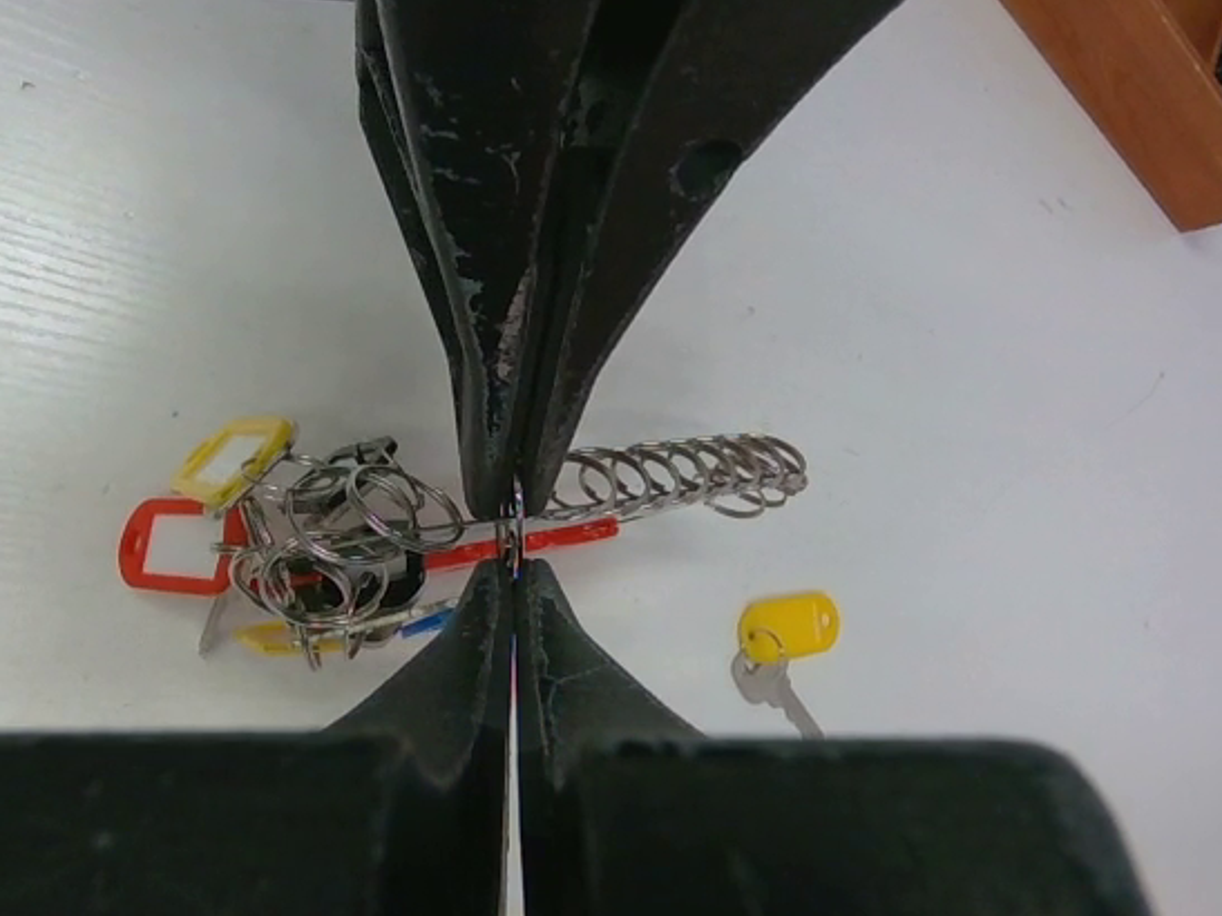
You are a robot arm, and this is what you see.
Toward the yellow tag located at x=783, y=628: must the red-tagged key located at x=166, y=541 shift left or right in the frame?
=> right
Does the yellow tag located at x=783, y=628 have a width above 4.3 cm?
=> no
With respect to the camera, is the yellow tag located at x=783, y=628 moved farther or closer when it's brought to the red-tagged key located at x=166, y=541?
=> closer
